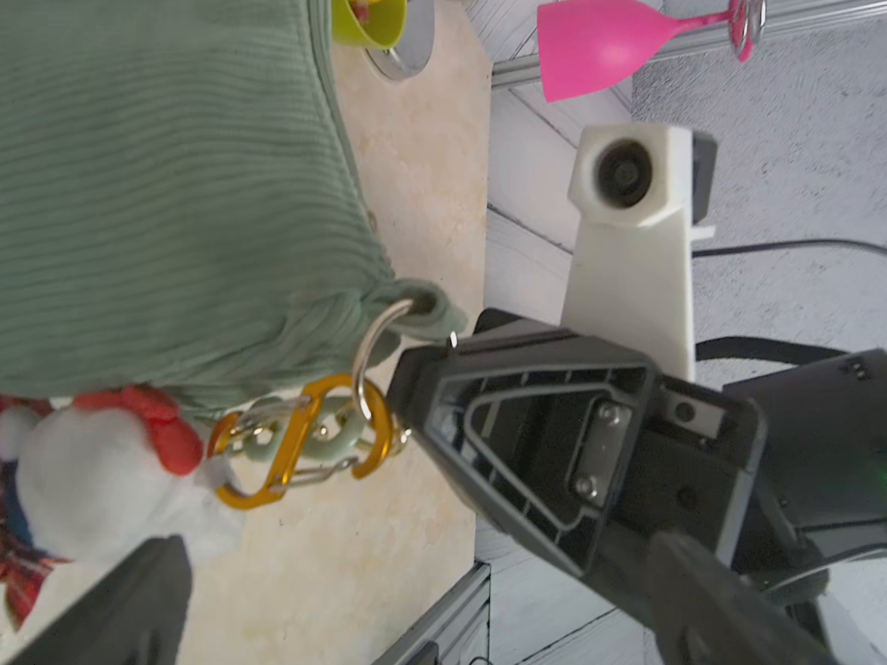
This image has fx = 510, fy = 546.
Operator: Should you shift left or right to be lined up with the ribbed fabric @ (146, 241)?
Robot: left
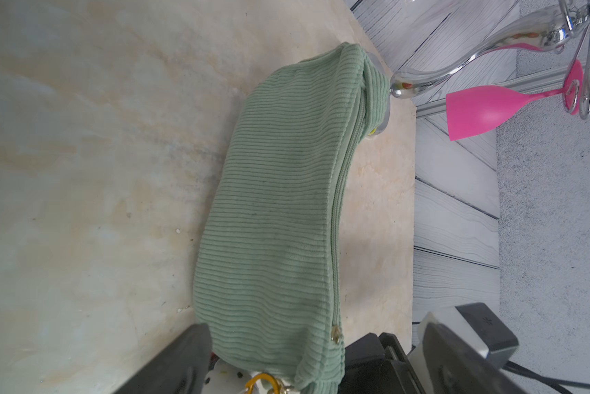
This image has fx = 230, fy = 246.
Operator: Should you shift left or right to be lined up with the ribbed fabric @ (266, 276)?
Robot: left
